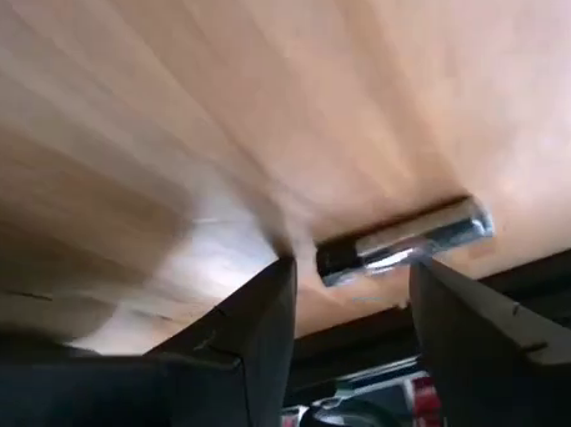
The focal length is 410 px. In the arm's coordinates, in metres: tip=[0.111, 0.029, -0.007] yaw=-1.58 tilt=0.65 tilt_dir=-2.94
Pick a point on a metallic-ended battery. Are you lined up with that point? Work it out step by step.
Metallic-ended battery: at (406, 246)
Spot straight below the gripper: (359, 273)
Offset right in the picture ≈ 0.012 m
Offset up in the picture ≈ 0.009 m
Picture right, in the arm's axes = (cos(yaw), sin(yaw)) = (cos(-1.58), sin(-1.58)) = (-0.009, -1.000)
Picture up, in the arm's axes = (-sin(yaw), cos(yaw)) = (1.000, -0.009)
Move = offset right × picture right + offset up × picture up = 0.012 × (-0.009, -1.000) + 0.009 × (1.000, -0.009) = (0.009, -0.012) m
New position = tip + move = (0.111, 0.029) + (0.009, -0.012) = (0.120, 0.017) m
Length of the move = √(0.009² + (-0.012)²) = 0.015 m
Lined up (within 0.02 m)? 0.015 < 0.02, so yes
